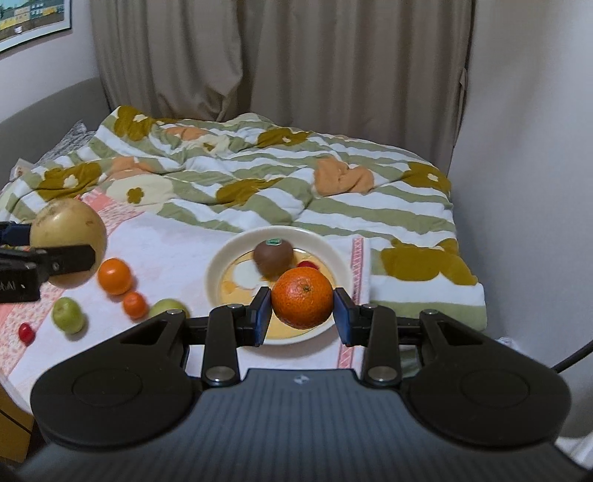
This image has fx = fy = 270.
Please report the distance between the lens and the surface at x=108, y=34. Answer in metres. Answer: Roughly 1.088 metres
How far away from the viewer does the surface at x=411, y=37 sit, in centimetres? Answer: Roughly 100.5 centimetres
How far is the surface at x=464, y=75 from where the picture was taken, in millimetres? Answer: Roughly 940 millimetres
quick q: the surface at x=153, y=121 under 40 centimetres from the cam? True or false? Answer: False
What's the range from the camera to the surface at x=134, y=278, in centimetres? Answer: Roughly 37.6 centimetres
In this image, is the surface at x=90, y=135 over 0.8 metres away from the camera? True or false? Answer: True
